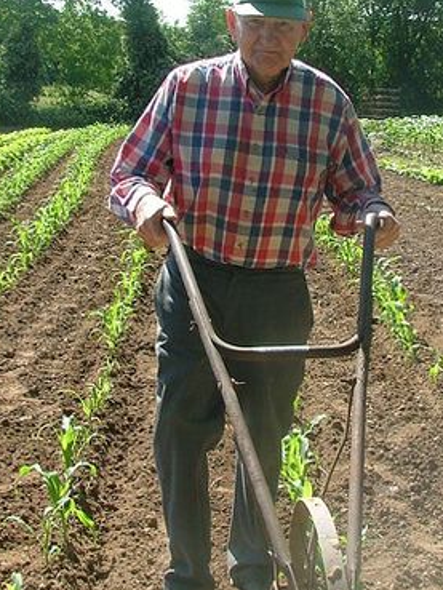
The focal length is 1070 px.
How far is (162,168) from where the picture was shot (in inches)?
126

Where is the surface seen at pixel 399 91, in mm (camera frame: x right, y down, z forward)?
(7037, -8055, 42261)

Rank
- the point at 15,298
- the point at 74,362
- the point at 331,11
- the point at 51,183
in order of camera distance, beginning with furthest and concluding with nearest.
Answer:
the point at 331,11 → the point at 51,183 → the point at 15,298 → the point at 74,362

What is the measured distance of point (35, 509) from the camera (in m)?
4.23

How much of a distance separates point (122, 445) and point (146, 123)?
2212 millimetres

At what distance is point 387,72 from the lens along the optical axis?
4379 centimetres

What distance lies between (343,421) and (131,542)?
1630mm

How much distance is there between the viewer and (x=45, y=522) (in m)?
3.76

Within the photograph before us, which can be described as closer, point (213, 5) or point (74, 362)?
point (74, 362)

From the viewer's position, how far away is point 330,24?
145ft

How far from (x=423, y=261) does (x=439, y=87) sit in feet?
116

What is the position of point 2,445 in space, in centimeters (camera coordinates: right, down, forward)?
(-101, 69, 495)

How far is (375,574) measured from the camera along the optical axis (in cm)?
371

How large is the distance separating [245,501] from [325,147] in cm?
112

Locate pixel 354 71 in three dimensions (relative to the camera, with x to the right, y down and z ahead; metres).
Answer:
(5.49, -9.26, 44.05)

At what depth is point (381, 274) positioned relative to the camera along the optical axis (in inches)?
300

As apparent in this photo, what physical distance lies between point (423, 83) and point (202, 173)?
137 ft

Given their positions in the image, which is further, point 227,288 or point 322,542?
point 227,288

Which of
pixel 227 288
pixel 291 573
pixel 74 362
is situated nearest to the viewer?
pixel 291 573

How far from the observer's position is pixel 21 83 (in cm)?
3623

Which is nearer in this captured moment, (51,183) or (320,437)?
(320,437)

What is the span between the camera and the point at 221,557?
12.5ft

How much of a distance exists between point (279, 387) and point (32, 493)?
1549 mm
